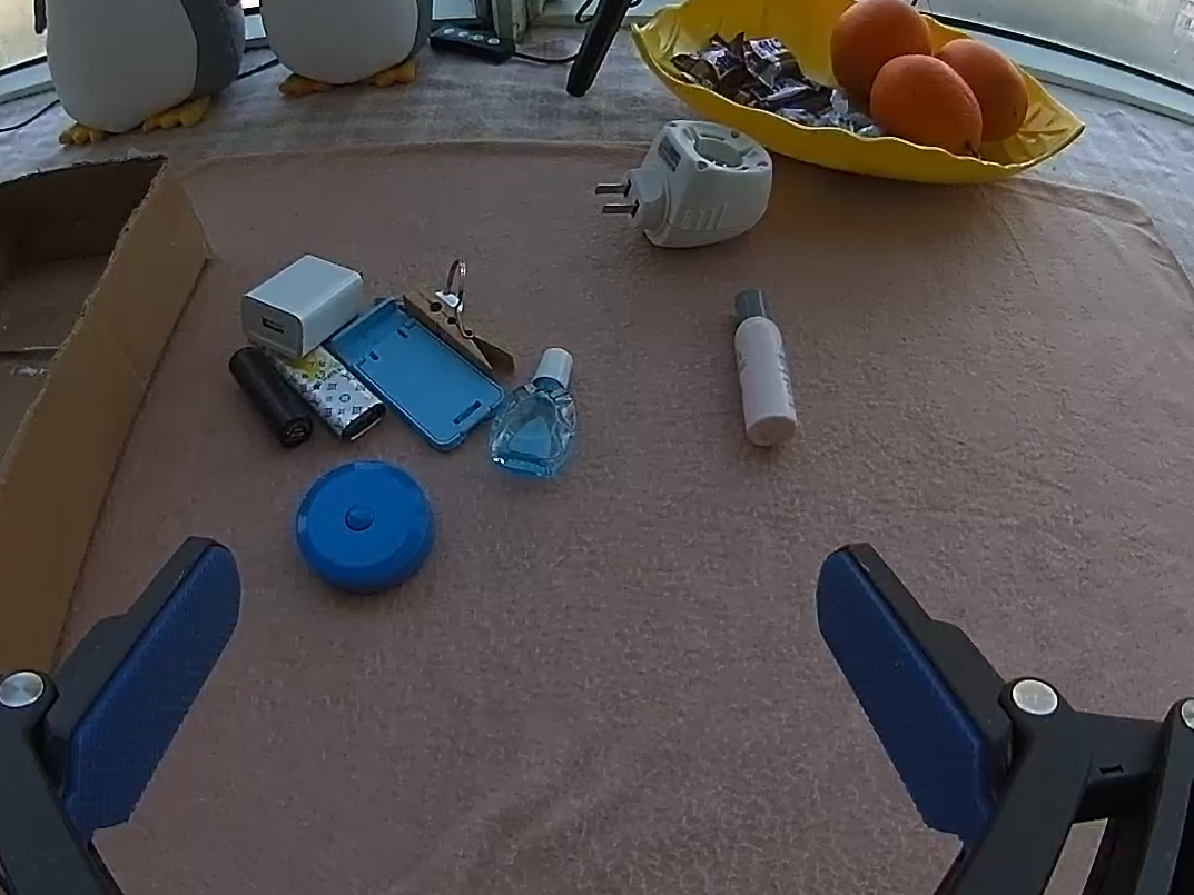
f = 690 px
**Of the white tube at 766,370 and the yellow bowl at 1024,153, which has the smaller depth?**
white tube

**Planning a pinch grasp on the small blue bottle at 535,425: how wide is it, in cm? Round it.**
3

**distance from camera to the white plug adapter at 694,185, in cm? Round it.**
29

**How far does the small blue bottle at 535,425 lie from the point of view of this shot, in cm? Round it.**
25

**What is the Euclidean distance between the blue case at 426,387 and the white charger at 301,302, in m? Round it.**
0.06

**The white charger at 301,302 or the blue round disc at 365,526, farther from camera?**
white charger

